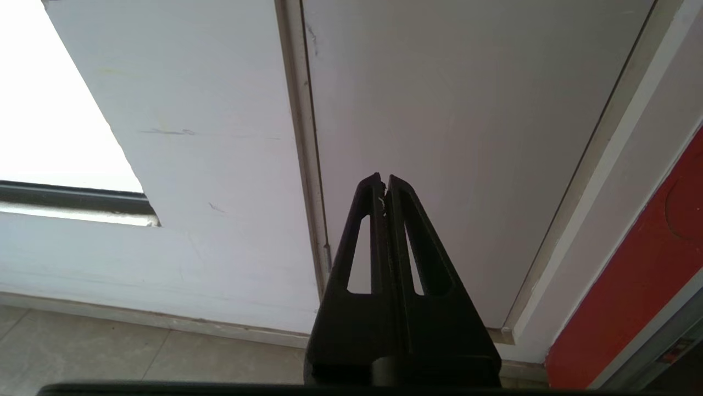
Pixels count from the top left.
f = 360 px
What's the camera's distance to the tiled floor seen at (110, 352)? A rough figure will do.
about 126 cm
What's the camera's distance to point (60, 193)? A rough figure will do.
about 102 cm
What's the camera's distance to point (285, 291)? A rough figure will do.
about 105 cm
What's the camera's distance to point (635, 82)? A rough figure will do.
about 56 cm
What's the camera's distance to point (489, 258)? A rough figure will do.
about 87 cm
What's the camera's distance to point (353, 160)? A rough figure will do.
about 74 cm
